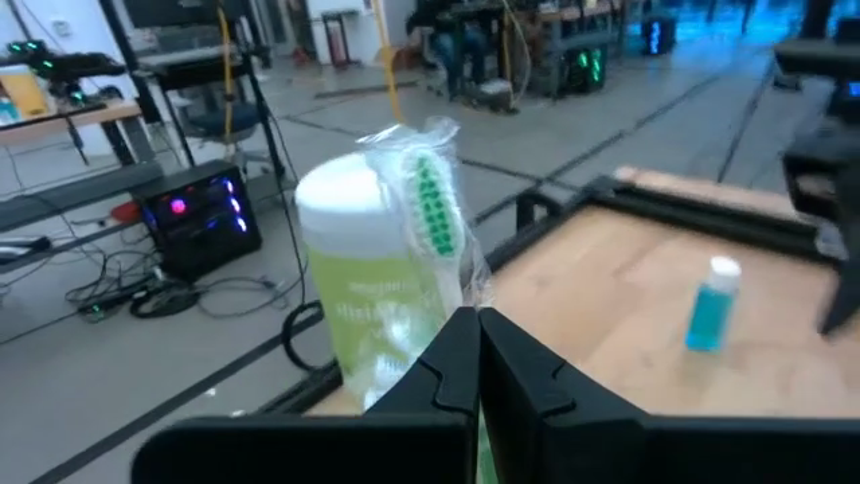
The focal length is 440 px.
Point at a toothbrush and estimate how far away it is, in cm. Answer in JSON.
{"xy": [434, 214], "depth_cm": 11.3}
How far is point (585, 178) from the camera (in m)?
2.90
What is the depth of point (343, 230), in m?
0.26
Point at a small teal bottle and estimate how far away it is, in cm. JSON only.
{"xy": [718, 291], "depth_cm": 37.4}
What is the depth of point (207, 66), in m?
2.42
